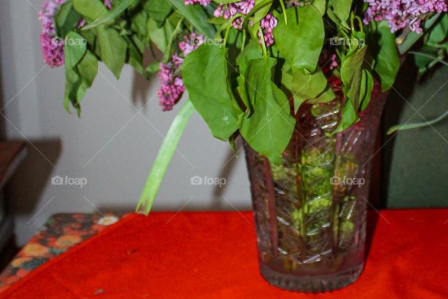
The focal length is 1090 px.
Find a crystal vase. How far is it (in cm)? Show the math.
Pixel: (314, 198)
Edges: (293, 290), (339, 101)
Size in the image = √((339 - 293)² + (290 - 101)²) = 195 px
Physical size ≈ 23.0 cm
Depth = focal length × physical size / size in the image = 1090 × 23.0 / 195 = 128.6 cm
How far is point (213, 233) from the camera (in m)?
1.478
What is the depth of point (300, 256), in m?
1.311
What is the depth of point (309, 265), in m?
1.314
